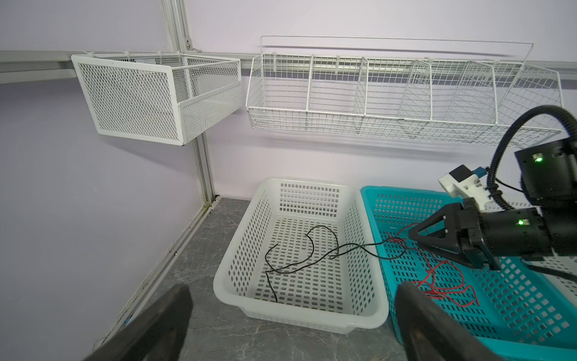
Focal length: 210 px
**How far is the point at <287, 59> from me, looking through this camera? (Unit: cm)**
Roughly 48.2cm.

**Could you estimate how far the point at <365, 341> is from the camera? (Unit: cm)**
35.5cm from the camera.

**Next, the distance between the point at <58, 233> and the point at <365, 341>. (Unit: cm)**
The distance is about 50.2cm.

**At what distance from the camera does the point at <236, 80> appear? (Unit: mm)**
509mm from the camera.

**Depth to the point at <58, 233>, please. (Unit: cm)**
Close to 30.6cm.

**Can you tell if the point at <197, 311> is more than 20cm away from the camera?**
Yes

